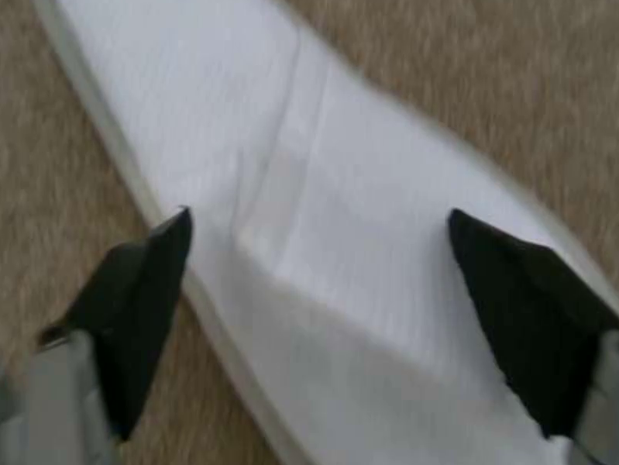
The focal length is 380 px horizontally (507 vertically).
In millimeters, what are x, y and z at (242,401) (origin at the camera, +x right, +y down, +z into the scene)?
(-25, 46, 136)

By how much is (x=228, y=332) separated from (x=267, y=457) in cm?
3.6

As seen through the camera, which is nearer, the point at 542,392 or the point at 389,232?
the point at 542,392

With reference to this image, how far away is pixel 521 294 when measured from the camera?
10.0cm

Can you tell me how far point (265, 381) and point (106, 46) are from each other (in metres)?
0.124

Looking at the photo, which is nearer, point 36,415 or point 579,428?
point 36,415

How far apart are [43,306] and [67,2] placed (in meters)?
0.099

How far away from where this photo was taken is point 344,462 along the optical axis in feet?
0.426

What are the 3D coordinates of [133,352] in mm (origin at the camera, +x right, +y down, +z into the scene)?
(-40, 20, 83)

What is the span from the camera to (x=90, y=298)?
8.1cm

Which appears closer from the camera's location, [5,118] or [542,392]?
[542,392]

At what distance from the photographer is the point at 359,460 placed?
130 millimetres

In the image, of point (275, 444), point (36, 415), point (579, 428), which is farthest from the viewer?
point (275, 444)

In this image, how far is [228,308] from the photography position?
0.138 metres

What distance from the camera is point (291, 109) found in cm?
15.5

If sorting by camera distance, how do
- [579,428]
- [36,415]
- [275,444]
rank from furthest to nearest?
[275,444]
[579,428]
[36,415]

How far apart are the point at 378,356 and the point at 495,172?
3.07 inches

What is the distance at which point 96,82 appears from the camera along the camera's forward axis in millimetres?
154

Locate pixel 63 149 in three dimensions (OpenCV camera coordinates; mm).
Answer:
(-108, -27, 158)

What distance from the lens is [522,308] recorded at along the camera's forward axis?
100 millimetres

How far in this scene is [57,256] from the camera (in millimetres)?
147

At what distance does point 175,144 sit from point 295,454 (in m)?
0.099
